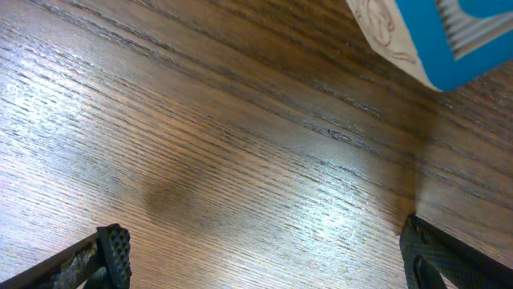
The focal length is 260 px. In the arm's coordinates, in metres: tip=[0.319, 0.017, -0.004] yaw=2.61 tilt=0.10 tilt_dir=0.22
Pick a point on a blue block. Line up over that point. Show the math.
Blue block: pixel (437, 36)
Going straight down, the gripper lands at: (255, 222)
Error right in the image: about 0.027 m
Error up in the image: about 0.073 m
Image right, in the arm's axes = (cos(yaw), sin(yaw)) = (cos(2.61), sin(2.61)) = (-0.862, 0.507)
Image up, in the arm's axes = (-sin(yaw), cos(yaw)) = (-0.507, -0.862)
Move = error right * image right + error up * image up = 0.027 * (-0.862, 0.507) + 0.073 * (-0.507, -0.862) = (-0.060, -0.049) m
Target = tip + move = (0.319, 0.017) + (-0.060, -0.049) = (0.259, -0.032) m
Length of the move = sqrt((-0.060)^2 + (-0.049)^2) = 0.077 m
Lined up already (within 0.02 m)? 0.077 >= 0.02, so no
